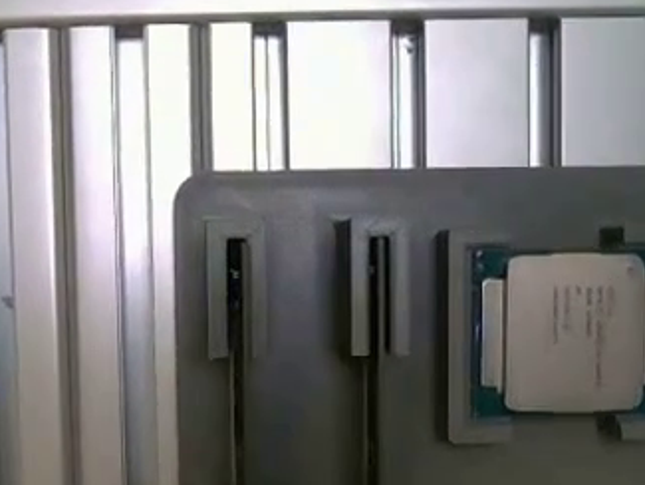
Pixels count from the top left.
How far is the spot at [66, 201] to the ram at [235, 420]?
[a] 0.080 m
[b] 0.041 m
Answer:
a
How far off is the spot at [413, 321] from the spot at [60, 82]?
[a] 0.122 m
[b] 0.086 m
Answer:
a
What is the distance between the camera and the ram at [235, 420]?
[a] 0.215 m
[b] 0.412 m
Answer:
a
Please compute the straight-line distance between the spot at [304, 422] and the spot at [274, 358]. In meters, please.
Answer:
0.020 m
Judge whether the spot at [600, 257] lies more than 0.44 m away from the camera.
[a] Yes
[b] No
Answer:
b
